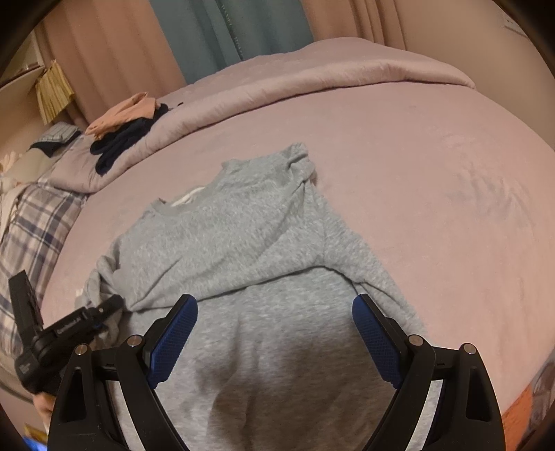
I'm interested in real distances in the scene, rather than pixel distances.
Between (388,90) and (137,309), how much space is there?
0.699 metres

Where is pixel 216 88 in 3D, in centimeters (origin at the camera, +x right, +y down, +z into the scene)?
(-23.0, -56.8, 64.2)

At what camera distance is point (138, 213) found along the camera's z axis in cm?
36.2

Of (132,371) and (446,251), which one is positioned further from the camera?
(446,251)

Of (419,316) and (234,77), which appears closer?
(419,316)

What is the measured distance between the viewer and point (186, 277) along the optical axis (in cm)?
21.5

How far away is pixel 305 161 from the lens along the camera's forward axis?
0.253 meters

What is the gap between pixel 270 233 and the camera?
0.708 feet

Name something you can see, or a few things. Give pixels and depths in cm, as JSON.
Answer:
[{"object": "grey sweatshirt", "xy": [250, 243], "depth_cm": 21.6}, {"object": "rolled quilt", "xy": [312, 76], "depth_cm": 44.6}]

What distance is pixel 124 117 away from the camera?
477 mm

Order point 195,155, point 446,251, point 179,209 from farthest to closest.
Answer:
1. point 195,155
2. point 179,209
3. point 446,251

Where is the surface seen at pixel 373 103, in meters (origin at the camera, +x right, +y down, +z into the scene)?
(0.214, -0.303, 0.375)

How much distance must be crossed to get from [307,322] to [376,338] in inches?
3.25

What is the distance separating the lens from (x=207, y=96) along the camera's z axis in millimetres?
517

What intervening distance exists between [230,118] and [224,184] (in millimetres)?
341

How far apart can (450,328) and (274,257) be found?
171mm

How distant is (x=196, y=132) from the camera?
54.2 centimetres

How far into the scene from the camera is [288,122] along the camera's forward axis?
39.7cm
